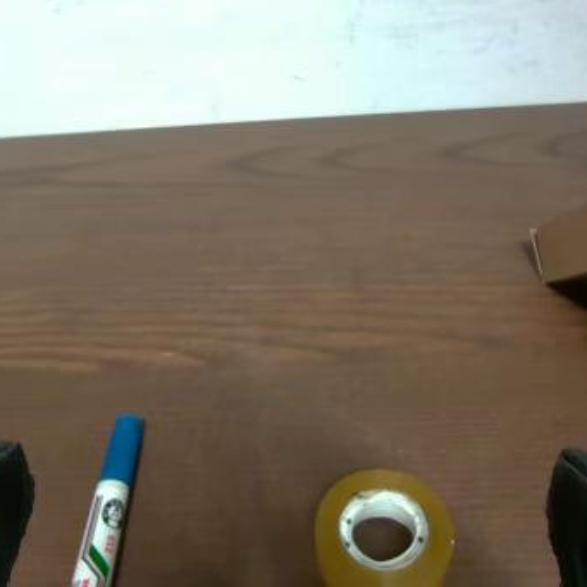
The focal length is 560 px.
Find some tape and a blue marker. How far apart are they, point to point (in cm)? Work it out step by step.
Tape: pixel (377, 493), depth ≈ 23.8 cm
Blue marker: pixel (114, 493), depth ≈ 25.1 cm
Offset across the image ≈ 11.7 cm
Depth offset = 25.1 - 23.8 = 1.3 cm
Straight-line distance = √(offset across the image² + depth offset²) = √(11.7² + 1.3²) = 11.8 cm
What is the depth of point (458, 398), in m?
0.30
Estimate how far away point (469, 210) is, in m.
0.44
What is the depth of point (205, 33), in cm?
54.3
